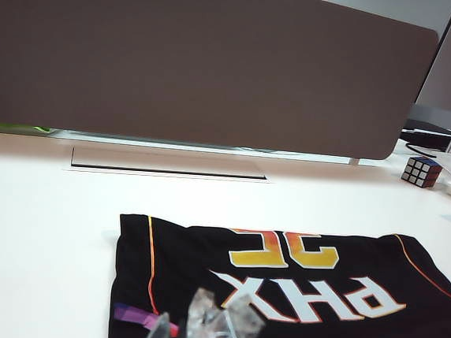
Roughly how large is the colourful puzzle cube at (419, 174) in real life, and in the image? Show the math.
Actual size ≈ 7.0 cm
Opposite edges: (415, 185), (427, 158)
Size in pixels = √((427 − 415)² + (185 − 158)²) = 30 px
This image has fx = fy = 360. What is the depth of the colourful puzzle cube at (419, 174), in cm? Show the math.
Distance from the camera = focal length × actual size / size in pixels = 360 × 7.0 / 30 = 84.0 cm
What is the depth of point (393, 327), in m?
0.374
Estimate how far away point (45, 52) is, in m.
0.631
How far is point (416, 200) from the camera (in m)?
0.793
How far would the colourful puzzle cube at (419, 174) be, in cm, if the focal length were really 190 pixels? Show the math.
Distance from the camera = focal length × actual size / size in pixels = 190 × 7.0 / 30 = 44.3 cm
